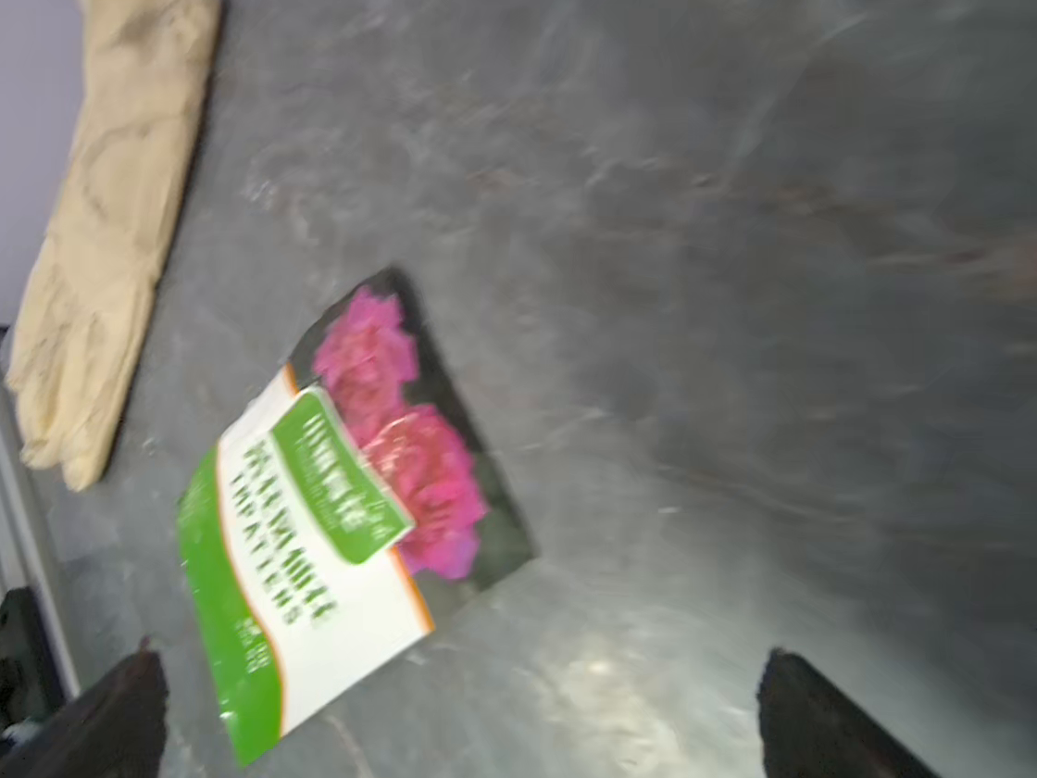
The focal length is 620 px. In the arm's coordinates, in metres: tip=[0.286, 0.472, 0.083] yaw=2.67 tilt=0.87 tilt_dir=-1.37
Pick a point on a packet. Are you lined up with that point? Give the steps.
Packet: at (332, 511)
Spot straight below the gripper: (627, 613)
Error right in the picture ~ -0.100 m
Error up in the picture ~ 0.018 m
Picture right, in the arm's axes = (cos(yaw), sin(yaw)) = (cos(2.67), sin(2.67)) = (-0.891, 0.454)
Picture up, in the arm's axes = (-sin(yaw), cos(yaw)) = (-0.454, -0.891)
Move = error right * picture right + error up * picture up = -0.100 * (-0.891, 0.454) + 0.018 * (-0.454, -0.891) = (0.081, -0.061) m
Target = tip + move = (0.286, 0.472) + (0.081, -0.061) = (0.367, 0.411) m
Length of the move = sqrt(0.081**2 + (-0.061)**2) = 0.101 m
Lined up (within 0.02 m)? 0.101 >= 0.02, so no
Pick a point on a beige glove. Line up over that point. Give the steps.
Beige glove: at (110, 215)
Spot straight below the gripper: (627, 613)
Error right in the picture ~ -0.259 m
Error up in the picture ~ 0.146 m
Picture right, in the arm's axes = (cos(yaw), sin(yaw)) = (cos(2.67), sin(2.67)) = (-0.891, 0.454)
Picture up, in the arm's axes = (-sin(yaw), cos(yaw)) = (-0.454, -0.891)
Move = error right * picture right + error up * picture up = -0.259 * (-0.891, 0.454) + 0.146 * (-0.454, -0.891) = (0.164, -0.248) m
Target = tip + move = (0.286, 0.472) + (0.164, -0.248) = (0.450, 0.224) m
Length of the move = sqrt(0.164**2 + (-0.248)**2) = 0.297 m
Already lined up (within 0.02 m)? 0.297 >= 0.02, so no
